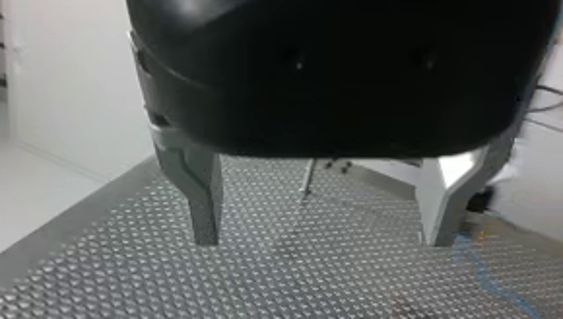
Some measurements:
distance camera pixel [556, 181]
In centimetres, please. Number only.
143.9
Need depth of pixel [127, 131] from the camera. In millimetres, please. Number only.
1889
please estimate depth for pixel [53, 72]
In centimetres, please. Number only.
191.5
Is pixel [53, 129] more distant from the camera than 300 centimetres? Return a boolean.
false
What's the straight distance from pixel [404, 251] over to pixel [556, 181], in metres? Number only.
0.735
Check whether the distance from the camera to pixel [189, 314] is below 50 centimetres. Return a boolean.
false
